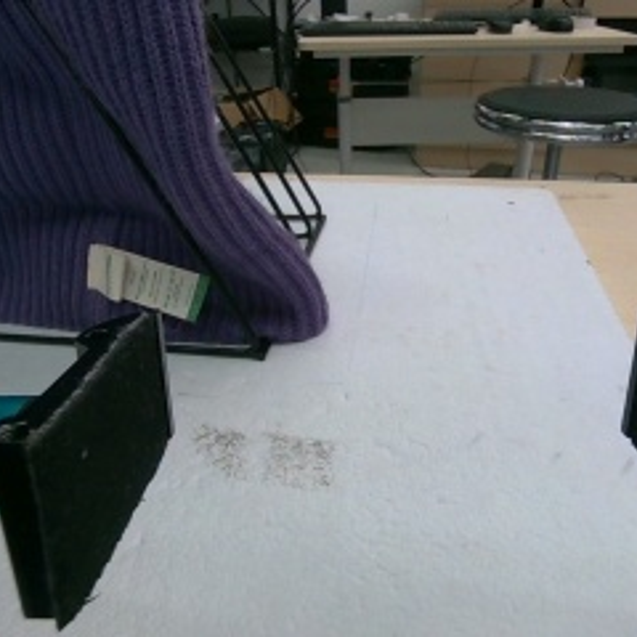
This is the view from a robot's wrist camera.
Question: If you stood in front of the camera looking at it, would the knit be on your left?
Answer: no

Question: For someone behind the camera facing the same way, is the knit on their left-hand side?
Answer: yes

